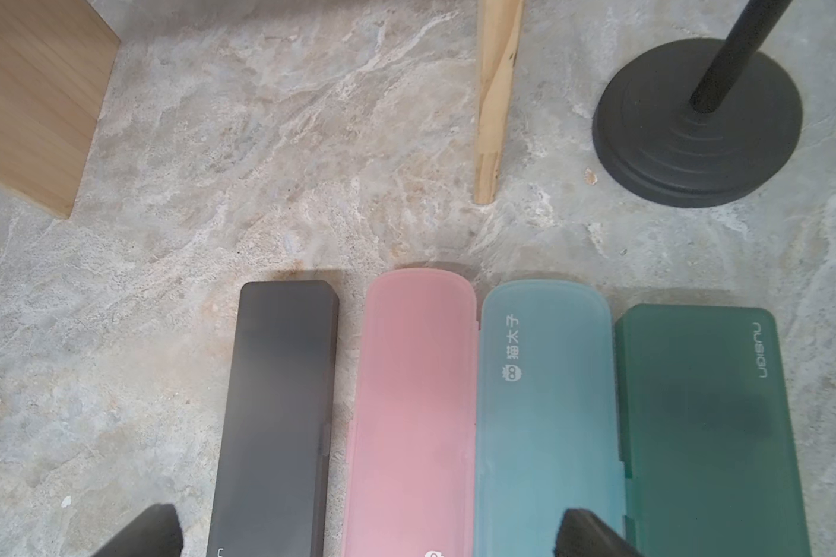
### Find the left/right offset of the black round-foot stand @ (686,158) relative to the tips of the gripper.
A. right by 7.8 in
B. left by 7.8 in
A. right by 7.8 in

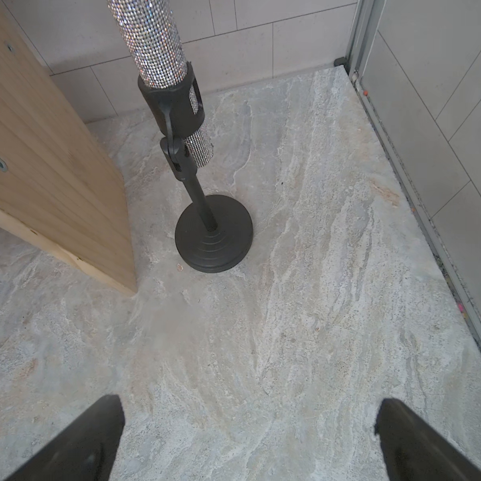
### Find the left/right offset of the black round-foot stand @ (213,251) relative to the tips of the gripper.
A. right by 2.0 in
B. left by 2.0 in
B. left by 2.0 in

